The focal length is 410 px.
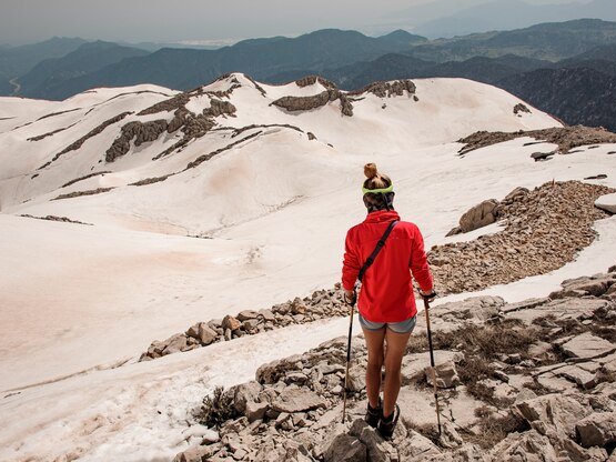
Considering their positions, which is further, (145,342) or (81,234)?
(81,234)

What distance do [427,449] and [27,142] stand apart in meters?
92.7

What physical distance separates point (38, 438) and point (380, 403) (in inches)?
212

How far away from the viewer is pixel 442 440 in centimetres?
504

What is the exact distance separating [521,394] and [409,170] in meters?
31.1

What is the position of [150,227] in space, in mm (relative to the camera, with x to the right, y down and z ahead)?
(-12796, -317, 33499)

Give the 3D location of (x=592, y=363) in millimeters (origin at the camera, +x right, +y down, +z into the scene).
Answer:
(4138, 1932, 6099)

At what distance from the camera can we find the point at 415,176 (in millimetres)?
32231

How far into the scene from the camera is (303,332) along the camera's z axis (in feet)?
33.5

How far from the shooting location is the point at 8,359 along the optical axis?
453 inches

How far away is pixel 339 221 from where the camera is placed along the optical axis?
2640 cm

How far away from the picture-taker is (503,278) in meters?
11.8

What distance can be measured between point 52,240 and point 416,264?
18.5 m

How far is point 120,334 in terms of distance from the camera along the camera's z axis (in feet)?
41.3

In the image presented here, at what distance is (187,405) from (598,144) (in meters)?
32.2

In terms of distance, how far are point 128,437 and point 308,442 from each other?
304cm

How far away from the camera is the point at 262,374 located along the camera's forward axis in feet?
24.0

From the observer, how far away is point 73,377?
10047 millimetres

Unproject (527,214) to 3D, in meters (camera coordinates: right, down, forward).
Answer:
(8.18, -0.60, 15.56)

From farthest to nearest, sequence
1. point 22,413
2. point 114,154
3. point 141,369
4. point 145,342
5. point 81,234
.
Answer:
point 114,154
point 81,234
point 145,342
point 141,369
point 22,413

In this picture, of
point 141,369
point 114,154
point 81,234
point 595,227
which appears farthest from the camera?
point 114,154

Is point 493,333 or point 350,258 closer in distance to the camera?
point 350,258

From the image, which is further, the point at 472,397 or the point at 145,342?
the point at 145,342
